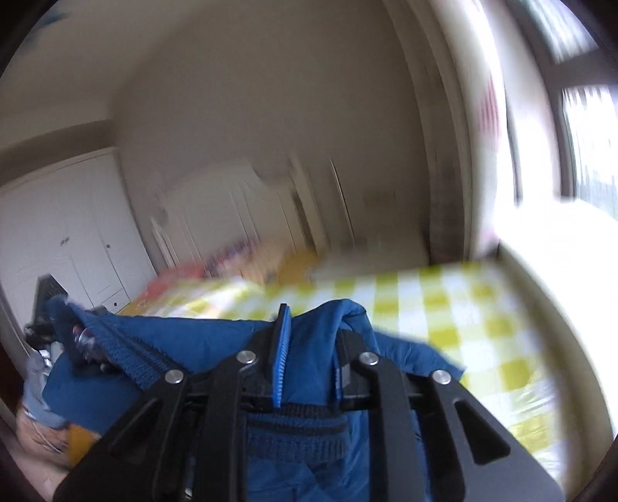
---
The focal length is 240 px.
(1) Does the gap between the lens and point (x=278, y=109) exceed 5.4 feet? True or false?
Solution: false
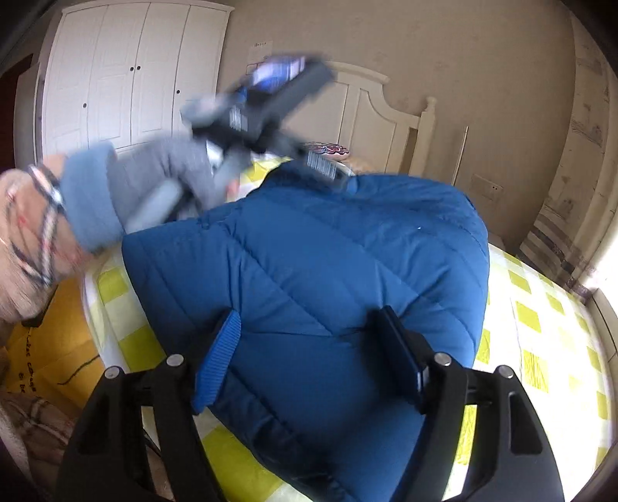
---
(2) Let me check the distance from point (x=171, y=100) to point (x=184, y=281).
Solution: 7.3 feet
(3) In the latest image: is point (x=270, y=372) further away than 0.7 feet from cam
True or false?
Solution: false
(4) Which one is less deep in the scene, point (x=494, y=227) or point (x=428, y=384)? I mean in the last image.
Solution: point (x=428, y=384)
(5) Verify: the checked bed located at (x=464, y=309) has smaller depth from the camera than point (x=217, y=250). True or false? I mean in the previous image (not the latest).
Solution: true
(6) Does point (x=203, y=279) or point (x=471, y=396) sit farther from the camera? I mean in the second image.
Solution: point (x=203, y=279)
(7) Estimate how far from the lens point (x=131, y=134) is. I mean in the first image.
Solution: 5.1 feet
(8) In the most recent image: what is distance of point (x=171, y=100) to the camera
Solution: 4.9 feet
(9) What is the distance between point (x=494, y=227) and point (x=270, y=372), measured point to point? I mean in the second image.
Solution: 4.2 feet
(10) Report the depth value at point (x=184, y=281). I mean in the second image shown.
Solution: 0.4 feet
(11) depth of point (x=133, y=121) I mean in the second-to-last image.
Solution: 4.9 feet
